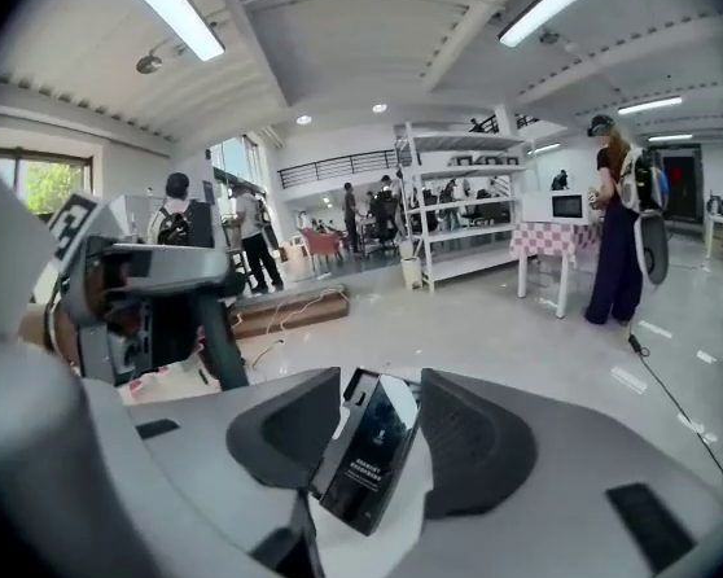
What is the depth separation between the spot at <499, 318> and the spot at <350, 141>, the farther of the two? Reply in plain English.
Relative to the camera, the spot at <350, 141> is deeper than the spot at <499, 318> by 4.99 m.
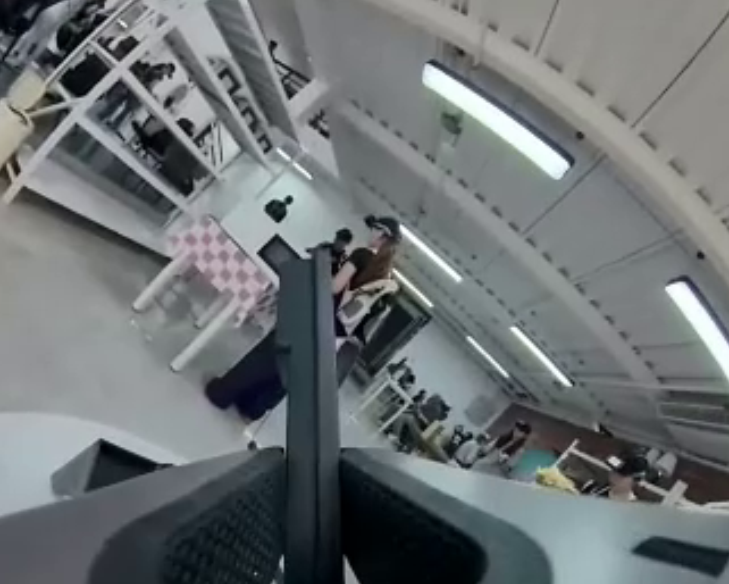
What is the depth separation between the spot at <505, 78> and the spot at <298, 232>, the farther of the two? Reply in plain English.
Relative to the camera, the spot at <298, 232> is deeper than the spot at <505, 78> by 2.78 m.
